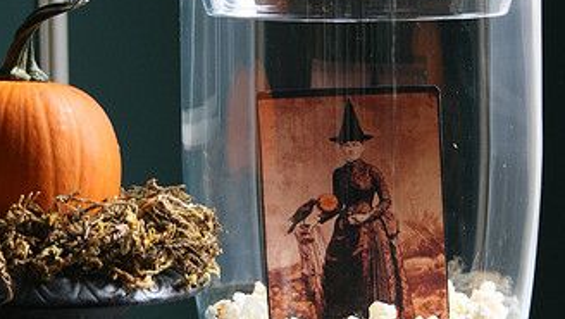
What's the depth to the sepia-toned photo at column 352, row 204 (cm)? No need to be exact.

Somewhere near 122 cm.

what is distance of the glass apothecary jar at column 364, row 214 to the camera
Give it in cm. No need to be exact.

Estimated at 122 cm.

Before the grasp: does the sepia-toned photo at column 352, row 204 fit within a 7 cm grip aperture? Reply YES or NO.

NO

